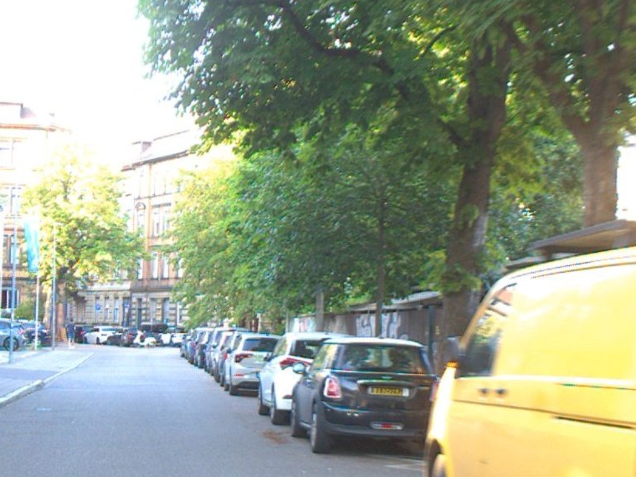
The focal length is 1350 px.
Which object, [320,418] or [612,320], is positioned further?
[320,418]

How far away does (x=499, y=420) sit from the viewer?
831 cm

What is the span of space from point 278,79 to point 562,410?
1946cm

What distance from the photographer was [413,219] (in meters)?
33.6

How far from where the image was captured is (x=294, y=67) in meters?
23.8

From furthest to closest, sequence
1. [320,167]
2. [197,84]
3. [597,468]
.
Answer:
[320,167]
[197,84]
[597,468]

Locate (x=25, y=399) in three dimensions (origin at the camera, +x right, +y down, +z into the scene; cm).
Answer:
(-593, 311, 2693)

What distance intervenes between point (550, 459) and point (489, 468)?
1.23m

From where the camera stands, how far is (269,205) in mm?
33882

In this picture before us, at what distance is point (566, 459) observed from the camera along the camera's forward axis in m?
7.04

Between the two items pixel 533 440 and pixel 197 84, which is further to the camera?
pixel 197 84

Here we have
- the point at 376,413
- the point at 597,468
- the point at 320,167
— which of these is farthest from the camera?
the point at 320,167

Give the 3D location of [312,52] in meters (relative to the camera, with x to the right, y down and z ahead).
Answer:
(-0.11, -2.99, 23.15)

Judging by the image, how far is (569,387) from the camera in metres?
7.17

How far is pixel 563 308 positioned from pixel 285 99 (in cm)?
1613

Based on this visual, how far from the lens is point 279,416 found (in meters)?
21.7

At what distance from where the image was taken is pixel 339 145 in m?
29.3

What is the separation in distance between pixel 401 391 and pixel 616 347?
10.1m

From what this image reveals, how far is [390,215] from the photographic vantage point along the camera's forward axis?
35088 mm

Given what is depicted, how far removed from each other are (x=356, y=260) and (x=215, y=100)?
9.55 meters

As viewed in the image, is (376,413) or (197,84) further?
(197,84)

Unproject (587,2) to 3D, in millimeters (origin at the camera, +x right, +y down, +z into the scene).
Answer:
(3362, -2825, 17733)

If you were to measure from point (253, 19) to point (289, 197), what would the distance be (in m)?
12.4
